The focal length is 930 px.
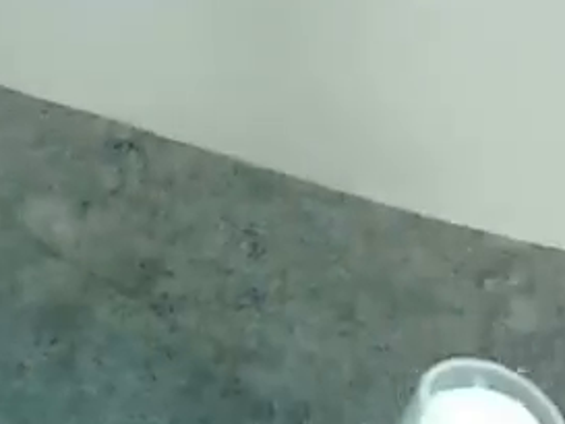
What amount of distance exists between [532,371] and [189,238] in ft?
0.389

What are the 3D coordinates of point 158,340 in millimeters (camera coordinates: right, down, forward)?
(-38, 39, 284)

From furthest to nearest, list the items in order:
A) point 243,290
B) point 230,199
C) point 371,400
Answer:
1. point 230,199
2. point 243,290
3. point 371,400

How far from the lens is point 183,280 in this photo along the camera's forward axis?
0.982 ft

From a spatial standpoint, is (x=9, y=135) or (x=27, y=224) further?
(x=9, y=135)

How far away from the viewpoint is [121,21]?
32.2 cm

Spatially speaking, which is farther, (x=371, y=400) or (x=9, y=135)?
(x=9, y=135)

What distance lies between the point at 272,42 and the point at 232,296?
8.1cm

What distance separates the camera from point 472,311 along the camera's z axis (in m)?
0.293

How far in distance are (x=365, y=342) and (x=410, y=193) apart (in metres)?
0.060

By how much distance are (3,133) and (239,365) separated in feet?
0.432

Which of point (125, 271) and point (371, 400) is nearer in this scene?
point (371, 400)

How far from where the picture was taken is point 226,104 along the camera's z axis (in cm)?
32.6

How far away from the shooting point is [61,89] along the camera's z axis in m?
0.353

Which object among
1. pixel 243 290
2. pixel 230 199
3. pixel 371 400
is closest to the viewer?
pixel 371 400

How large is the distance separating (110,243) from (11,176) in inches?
1.87

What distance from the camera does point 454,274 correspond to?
30.3 cm

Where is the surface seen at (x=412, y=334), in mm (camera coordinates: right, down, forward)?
(41, 38, 286)

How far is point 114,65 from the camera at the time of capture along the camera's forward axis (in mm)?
335

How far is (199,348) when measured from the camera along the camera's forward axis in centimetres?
28.2

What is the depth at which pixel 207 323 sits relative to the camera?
0.288 meters

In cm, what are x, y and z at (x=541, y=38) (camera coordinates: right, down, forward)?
(7.2, -4.8, 26.4)

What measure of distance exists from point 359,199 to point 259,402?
3.47 inches
